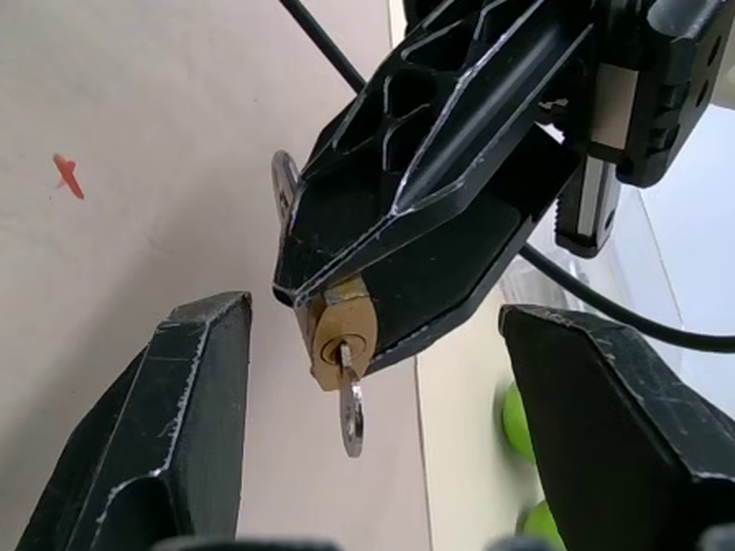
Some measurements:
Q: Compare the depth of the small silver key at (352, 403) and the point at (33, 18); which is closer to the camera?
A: the small silver key at (352, 403)
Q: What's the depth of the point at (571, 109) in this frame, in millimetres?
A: 133 mm
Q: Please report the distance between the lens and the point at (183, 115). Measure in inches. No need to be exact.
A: 10 in
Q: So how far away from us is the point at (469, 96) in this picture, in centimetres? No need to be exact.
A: 10 cm
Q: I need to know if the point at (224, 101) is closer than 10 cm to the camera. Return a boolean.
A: false
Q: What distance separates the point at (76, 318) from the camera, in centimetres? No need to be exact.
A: 20 cm
